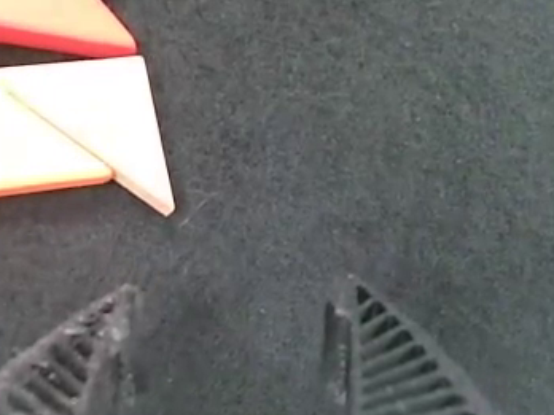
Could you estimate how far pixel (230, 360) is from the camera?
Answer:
About 15.1 cm.
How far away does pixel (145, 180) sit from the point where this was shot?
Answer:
About 14.7 cm.
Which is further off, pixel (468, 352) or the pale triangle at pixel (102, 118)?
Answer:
Pixel (468, 352).
